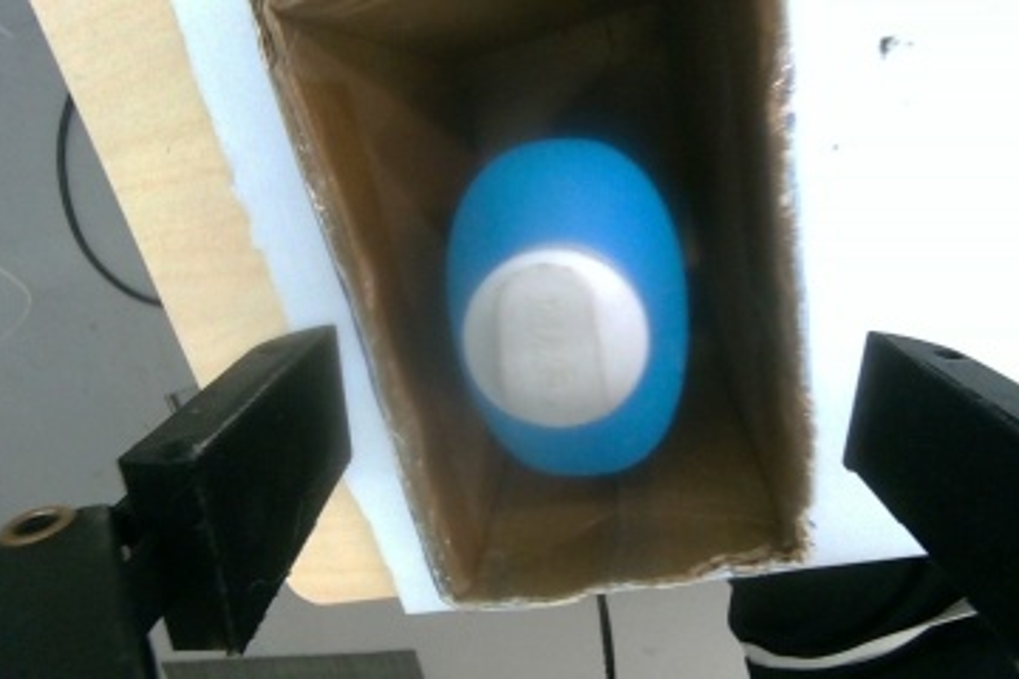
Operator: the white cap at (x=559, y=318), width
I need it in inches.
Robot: ~1.2 inches
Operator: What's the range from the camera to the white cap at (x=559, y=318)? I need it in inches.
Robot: ~3.9 inches
